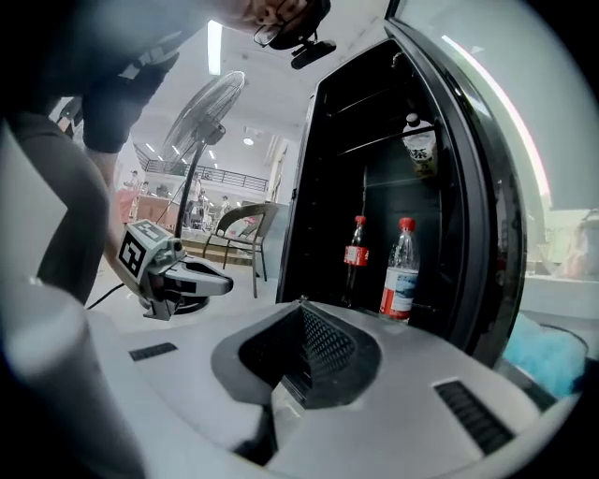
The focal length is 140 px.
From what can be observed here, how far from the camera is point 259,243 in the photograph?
114.6cm

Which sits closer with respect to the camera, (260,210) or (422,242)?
(422,242)

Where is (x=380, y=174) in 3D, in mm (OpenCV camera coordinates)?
(305, -245, 490)

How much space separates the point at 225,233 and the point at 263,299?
0.536 m

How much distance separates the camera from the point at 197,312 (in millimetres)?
559

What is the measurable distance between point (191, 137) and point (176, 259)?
0.897m

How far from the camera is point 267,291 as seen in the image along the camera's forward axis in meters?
1.095

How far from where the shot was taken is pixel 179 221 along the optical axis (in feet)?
2.147

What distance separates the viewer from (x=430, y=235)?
0.347m

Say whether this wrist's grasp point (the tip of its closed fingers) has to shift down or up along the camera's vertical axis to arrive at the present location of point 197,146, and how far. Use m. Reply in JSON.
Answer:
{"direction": "up", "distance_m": 0.603}

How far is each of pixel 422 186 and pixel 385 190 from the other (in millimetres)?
135

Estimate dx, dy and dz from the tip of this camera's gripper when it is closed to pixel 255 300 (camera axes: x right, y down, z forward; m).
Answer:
(-0.316, 0.380, 0.772)

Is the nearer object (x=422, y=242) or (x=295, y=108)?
(x=422, y=242)

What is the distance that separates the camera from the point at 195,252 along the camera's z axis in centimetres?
156.6

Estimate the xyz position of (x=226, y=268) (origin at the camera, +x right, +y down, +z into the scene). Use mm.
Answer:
(-890, 380, 1517)

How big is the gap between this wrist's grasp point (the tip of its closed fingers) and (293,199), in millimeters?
302

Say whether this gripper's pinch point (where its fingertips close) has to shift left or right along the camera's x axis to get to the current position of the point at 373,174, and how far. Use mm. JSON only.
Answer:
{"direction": "right", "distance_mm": 295}

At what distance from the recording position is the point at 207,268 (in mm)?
220

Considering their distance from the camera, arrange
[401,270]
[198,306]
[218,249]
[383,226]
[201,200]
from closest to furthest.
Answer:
1. [401,270]
2. [383,226]
3. [198,306]
4. [218,249]
5. [201,200]

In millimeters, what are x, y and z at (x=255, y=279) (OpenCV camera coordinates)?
(-376, 335, 1052)

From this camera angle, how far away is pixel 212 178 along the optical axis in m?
4.411

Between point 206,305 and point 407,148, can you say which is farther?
point 206,305

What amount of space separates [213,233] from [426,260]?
1156 mm

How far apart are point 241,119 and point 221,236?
274.7 cm

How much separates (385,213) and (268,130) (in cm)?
310.5

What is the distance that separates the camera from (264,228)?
43.32 inches

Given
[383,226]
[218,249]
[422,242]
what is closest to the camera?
[422,242]
